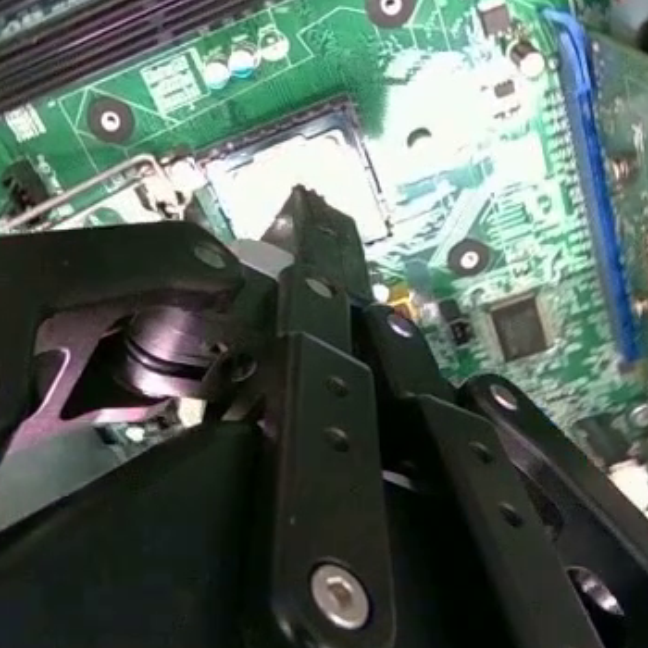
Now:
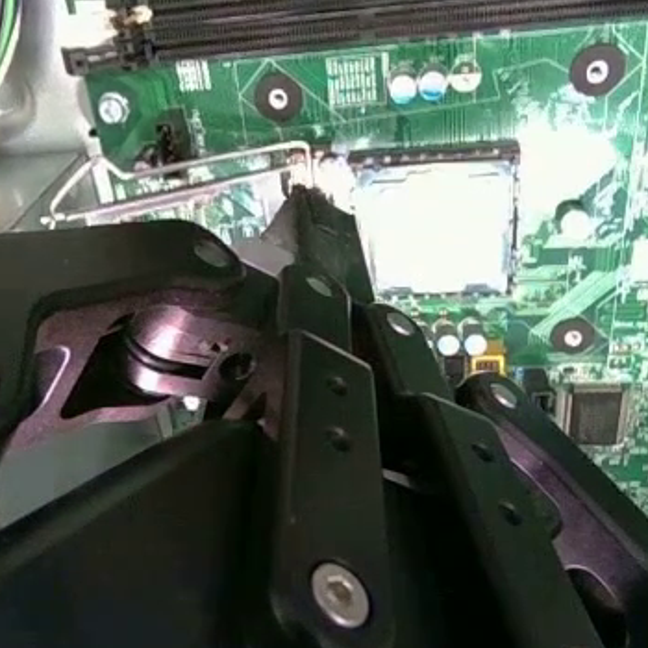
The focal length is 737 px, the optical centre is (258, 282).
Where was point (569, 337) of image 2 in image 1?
[466, 260]
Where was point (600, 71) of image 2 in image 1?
[394, 2]
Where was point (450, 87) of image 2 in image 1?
[264, 60]
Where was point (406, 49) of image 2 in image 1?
[209, 38]
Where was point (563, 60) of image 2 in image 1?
[357, 2]
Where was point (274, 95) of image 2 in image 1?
[106, 118]
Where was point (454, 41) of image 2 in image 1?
[251, 17]
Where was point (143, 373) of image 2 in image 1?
moved
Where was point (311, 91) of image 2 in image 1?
[139, 104]
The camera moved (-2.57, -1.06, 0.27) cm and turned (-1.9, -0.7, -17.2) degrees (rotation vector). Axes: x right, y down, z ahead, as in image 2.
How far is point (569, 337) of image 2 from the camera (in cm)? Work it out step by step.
Same point in image 1: (466, 260)
Lens distortion: small
Without the rotation = (466, 260) rotated by (1.9, 0.7, 17.2) degrees = (476, 300)
Shift in x = 476 - 569 = -93 px
Pixels from centre = 476 - 258 = 218 px
Depth = (focal length * move right - pixels from centre * move ahead) / shift = (737 * (-2.57) - 218 * 0.27) / (-93) = (-1894.09 - 58.86) / (-93) = -1952.95 / (-93) = 21.0 cm
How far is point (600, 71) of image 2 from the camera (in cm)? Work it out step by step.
Same point in image 1: (394, 2)
Lens distortion: small
Without the rotation = (394, 2) rotated by (1.9, 0.7, 17.2) degrees = (487, 28)
Shift in x = 487 - 600 = -113 px
Pixels from centre = 487 - 258 = 229 px
Depth = (focal length * move right - pixels from centre * move ahead) / shift = (737 * (-2.57) - 229 * 0.27) / (-113) = (-1894.09 - 61.83) / (-113) = -1955.92 / (-113) = 17.3 cm
